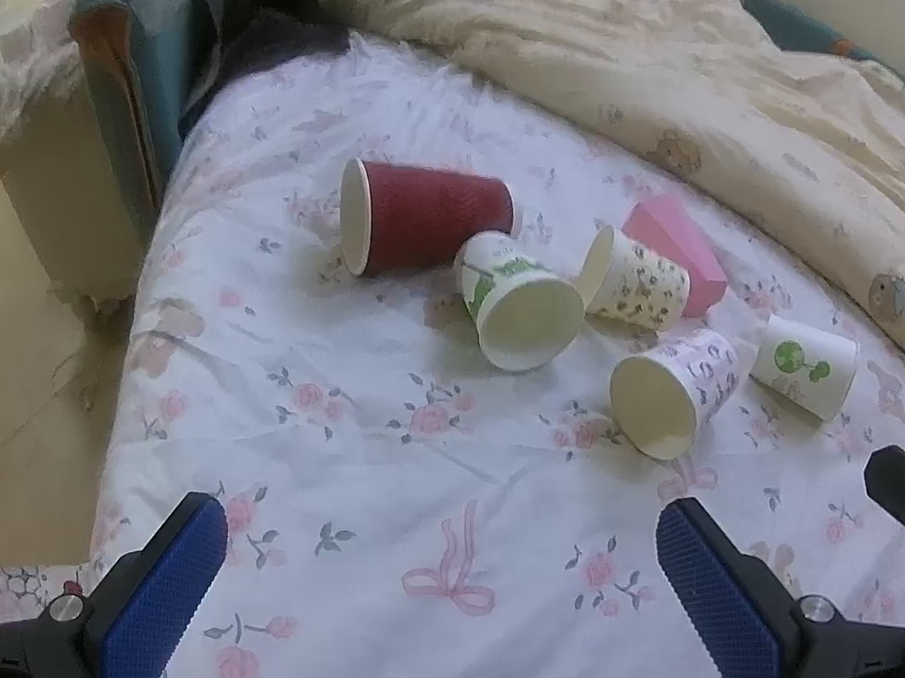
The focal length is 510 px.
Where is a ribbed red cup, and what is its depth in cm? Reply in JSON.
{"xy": [403, 214], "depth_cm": 33.3}
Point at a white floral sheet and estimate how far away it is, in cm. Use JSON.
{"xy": [444, 630], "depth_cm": 22.0}
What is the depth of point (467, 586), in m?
0.237
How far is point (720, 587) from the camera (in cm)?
7.7
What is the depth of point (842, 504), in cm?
27.5
